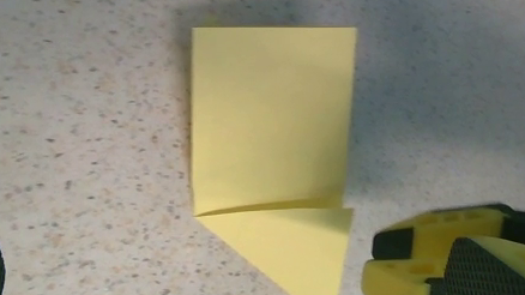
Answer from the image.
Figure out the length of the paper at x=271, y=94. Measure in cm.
roughly 14.2cm
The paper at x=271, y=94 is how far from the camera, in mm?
roughly 249mm
